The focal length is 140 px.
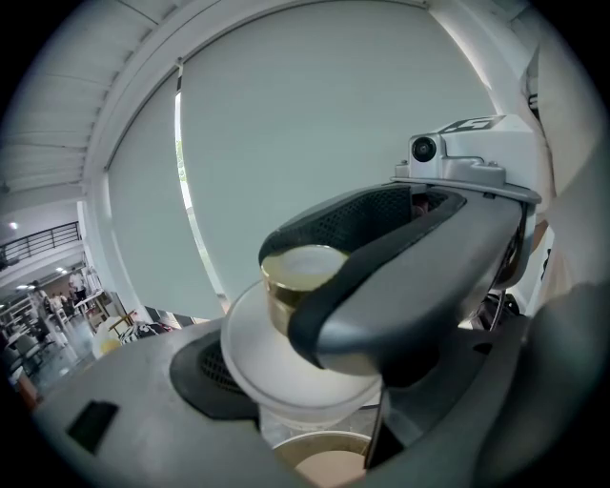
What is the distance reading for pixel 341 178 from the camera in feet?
1.70

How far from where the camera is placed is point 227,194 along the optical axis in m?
0.61

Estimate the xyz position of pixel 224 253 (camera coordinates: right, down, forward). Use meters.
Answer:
(-0.418, 0.060, 0.683)

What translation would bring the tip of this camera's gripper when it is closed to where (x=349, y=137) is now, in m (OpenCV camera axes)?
(0.161, -0.454, 0.363)

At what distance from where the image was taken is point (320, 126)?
1.568 ft

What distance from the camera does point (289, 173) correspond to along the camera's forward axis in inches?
21.42

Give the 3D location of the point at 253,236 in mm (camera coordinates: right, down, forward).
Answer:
(-239, -21, 633)

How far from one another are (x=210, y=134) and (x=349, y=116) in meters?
0.66

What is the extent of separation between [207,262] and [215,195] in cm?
37.6

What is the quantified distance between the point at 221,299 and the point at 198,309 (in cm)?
28.2

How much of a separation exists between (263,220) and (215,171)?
0.35 metres

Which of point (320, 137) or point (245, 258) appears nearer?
point (320, 137)

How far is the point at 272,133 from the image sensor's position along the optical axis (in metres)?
0.51

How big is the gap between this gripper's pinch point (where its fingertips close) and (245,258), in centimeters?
63.4

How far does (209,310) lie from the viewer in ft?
2.62

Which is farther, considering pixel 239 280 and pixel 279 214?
pixel 239 280

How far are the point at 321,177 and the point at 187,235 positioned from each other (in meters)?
0.79

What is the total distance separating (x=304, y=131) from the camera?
49.2 centimetres

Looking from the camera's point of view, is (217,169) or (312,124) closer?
(312,124)

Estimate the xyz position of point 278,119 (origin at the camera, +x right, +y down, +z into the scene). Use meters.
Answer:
(-0.113, -0.512, 0.493)

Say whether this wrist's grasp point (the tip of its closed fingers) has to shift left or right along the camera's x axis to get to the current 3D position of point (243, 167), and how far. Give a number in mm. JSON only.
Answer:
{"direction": "left", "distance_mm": 281}

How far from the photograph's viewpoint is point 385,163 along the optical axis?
47.4 cm

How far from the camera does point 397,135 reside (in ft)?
1.43

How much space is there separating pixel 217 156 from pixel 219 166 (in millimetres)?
52

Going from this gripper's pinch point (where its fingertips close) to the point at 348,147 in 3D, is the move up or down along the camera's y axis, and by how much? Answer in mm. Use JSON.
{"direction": "up", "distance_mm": 415}
